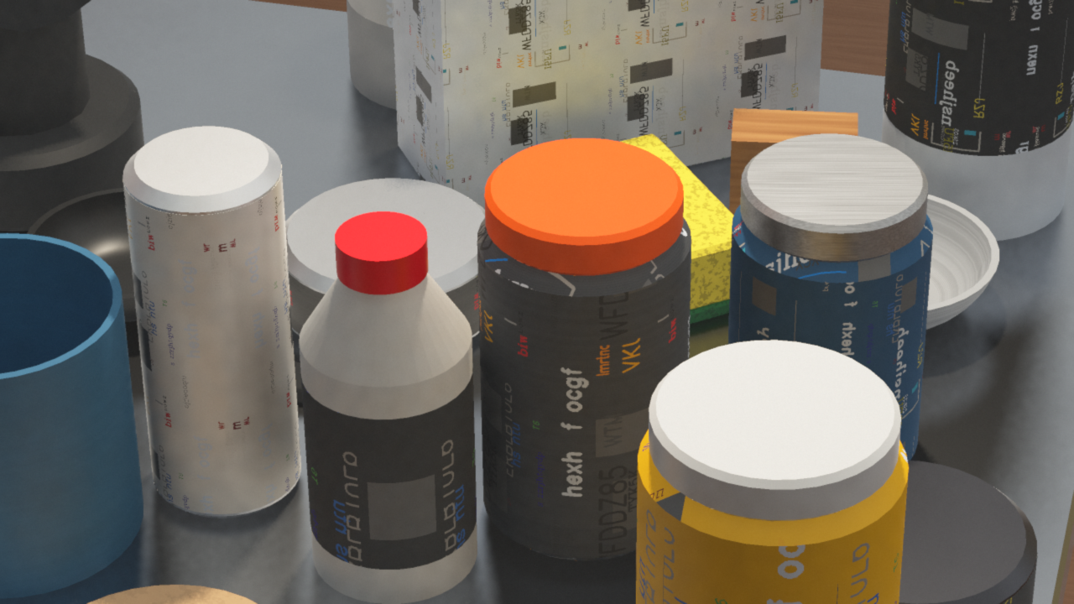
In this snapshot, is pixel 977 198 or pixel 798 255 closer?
pixel 798 255

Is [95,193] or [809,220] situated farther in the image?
[95,193]

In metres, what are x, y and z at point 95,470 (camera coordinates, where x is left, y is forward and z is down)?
(0.149, 1.029, 0.057)

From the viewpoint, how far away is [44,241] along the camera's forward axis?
1058 millimetres

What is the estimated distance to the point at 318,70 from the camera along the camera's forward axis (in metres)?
1.340

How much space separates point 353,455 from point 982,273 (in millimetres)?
290

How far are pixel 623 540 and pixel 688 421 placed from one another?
0.158 metres

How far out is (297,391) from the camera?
1127 millimetres

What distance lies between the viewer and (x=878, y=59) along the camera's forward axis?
9.255ft

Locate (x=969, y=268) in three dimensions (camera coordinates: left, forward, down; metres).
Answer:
(-0.168, 1.179, -0.013)

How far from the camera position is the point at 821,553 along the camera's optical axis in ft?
2.883

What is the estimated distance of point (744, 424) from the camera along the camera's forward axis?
35.07 inches

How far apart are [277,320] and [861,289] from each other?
199mm

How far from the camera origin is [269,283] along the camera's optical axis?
3.371 ft

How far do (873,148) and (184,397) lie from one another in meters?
0.253

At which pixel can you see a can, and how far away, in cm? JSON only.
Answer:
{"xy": [214, 320], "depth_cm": 102.2}

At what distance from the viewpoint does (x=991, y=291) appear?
1189 mm
